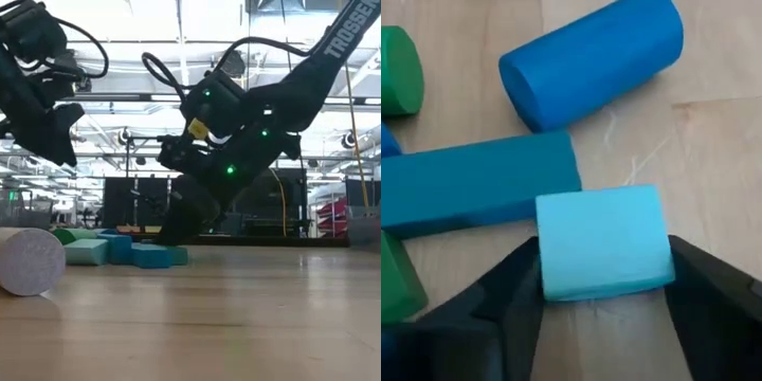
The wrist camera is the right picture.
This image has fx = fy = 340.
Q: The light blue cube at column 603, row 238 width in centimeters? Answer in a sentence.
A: That'd be about 3.4 cm.
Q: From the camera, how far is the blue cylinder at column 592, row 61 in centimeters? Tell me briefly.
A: 10.8 cm.
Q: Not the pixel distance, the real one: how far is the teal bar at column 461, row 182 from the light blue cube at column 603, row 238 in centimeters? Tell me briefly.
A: 4.4 cm
